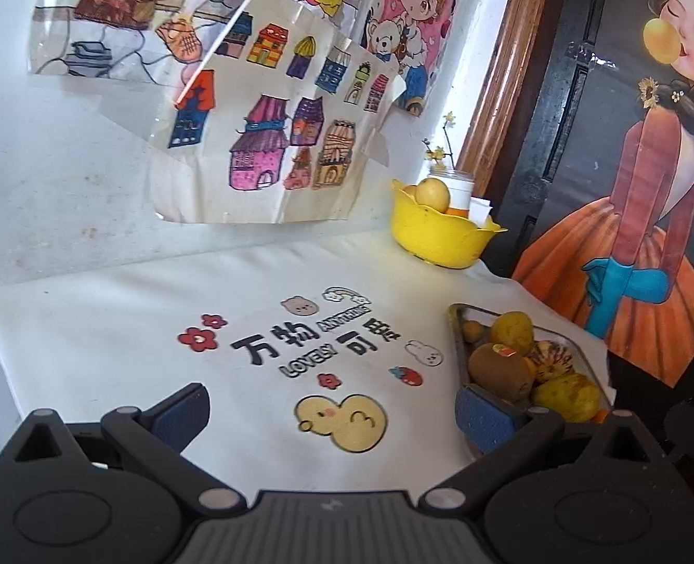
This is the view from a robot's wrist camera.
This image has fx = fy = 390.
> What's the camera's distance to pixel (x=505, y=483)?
Approx. 0.063 m
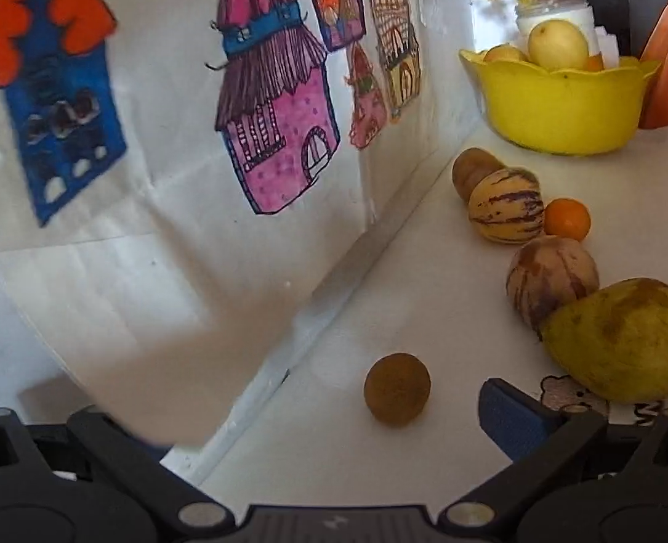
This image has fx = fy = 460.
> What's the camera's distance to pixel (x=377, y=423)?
Approx. 0.180 m
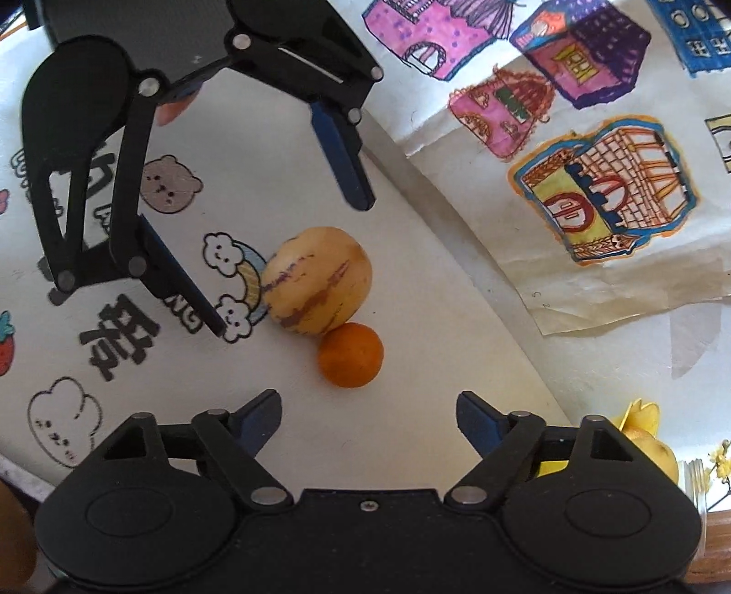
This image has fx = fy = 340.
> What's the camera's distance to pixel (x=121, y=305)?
Approx. 0.131 m
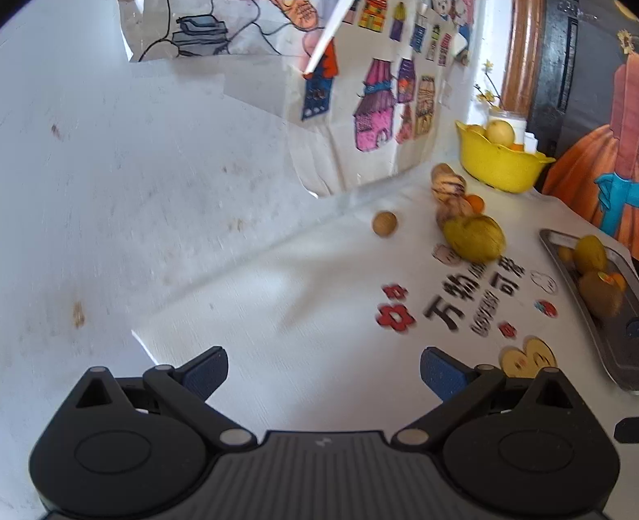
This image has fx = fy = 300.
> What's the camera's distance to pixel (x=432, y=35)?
Approx. 0.326 m
